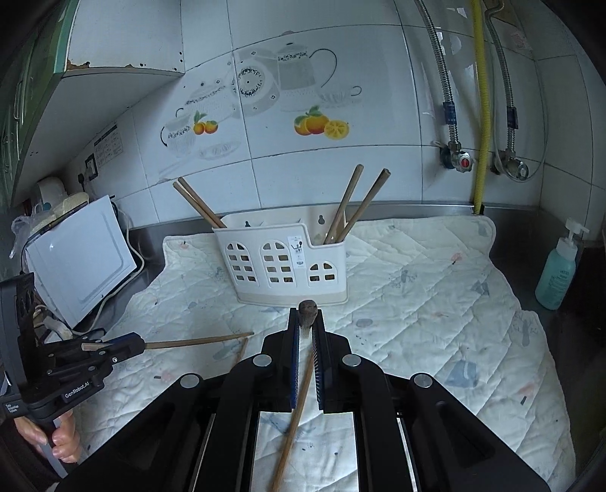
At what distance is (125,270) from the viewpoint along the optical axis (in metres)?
0.54

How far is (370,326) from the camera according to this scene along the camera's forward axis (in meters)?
0.31

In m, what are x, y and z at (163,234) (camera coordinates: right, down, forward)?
(-0.389, -0.064, 0.567)

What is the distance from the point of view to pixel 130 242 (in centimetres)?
60.9

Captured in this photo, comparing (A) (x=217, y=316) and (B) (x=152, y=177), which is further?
(B) (x=152, y=177)

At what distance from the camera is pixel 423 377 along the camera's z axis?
6.3 cm

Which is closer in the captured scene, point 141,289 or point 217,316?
point 217,316

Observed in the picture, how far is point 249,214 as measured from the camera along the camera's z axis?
374 mm

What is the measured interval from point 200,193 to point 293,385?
0.53 meters

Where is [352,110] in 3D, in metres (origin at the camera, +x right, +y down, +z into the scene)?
(0.090, -0.263, 0.350)

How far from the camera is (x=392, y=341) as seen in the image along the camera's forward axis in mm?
278

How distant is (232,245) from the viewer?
1.111 ft

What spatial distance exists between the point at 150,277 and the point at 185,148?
36.5 cm

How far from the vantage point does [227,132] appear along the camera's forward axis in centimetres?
41.5

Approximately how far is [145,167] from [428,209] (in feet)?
2.25

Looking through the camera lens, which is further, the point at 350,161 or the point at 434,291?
the point at 350,161

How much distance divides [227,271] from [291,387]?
45.2cm

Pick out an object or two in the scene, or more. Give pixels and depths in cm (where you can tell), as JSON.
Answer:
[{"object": "yellow hose", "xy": [484, 115]}, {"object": "white appliance", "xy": [80, 261]}, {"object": "blue soap bottle", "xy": [557, 273]}, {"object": "white plastic utensil holder", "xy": [286, 265], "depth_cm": 33.6}]
